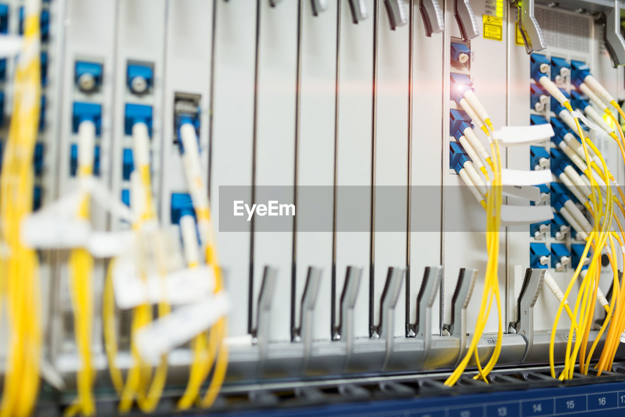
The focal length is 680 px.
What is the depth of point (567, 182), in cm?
45.2
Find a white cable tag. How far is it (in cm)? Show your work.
Location: (160, 285)
Edge pixels: (114, 285), (214, 285)
Apparent span = 214 − 114 = 100 px
Actual span ≈ 4.9 cm
Depth = focal length × actual span ÷ apparent span = 680 × 4.9 ÷ 100 = 33.3 cm
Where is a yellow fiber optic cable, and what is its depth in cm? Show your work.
Location: (213, 260)
Edge pixels: (188, 123), (216, 398)
Apparent span = √((216 − 188)² + (398 − 123)²) = 276 px
Actual span ≈ 13.9 cm
Depth = focal length × actual span ÷ apparent span = 680 × 13.9 ÷ 276 = 34.2 cm
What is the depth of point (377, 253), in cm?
40.5
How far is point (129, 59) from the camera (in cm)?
36.5
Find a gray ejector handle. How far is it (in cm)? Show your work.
Location: (389, 307)
Edge pixels: (382, 367), (395, 266)
Apparent span = √((395 − 382)² + (367 − 266)²) = 102 px
Actual span ≈ 5.8 cm
Depth = focal length × actual span ÷ apparent span = 680 × 5.8 ÷ 102 = 38.7 cm
